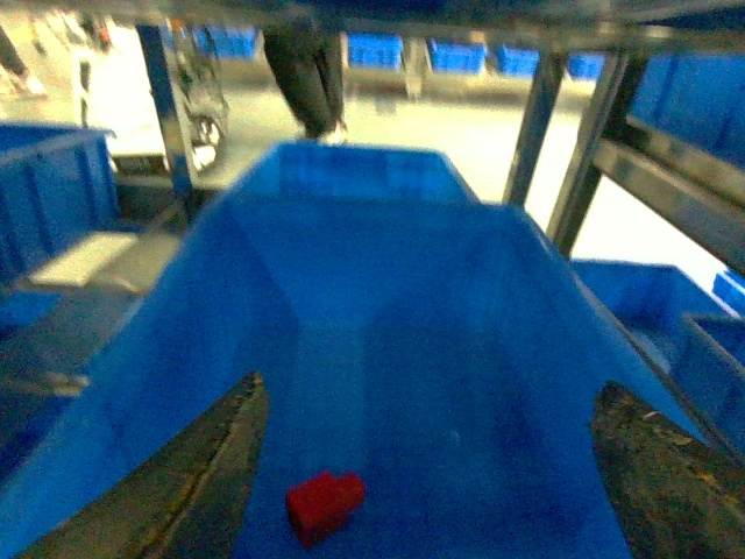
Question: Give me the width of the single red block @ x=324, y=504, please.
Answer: 5.8 centimetres

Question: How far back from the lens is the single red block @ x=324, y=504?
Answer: 33.4 centimetres

